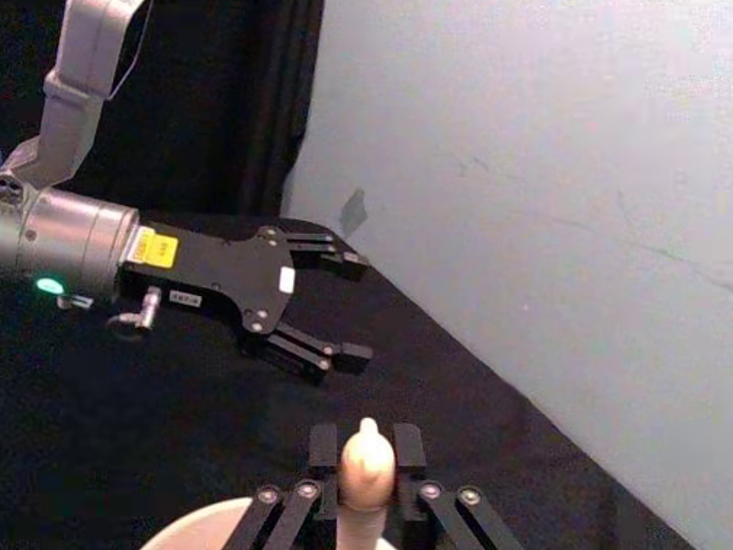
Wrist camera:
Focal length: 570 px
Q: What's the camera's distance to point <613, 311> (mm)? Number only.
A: 477
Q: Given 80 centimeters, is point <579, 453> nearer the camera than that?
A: Yes
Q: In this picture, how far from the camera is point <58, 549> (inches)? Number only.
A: 11.4
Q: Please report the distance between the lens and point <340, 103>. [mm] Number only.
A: 843
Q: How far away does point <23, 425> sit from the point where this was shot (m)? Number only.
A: 0.356
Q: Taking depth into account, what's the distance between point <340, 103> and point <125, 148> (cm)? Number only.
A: 33.9
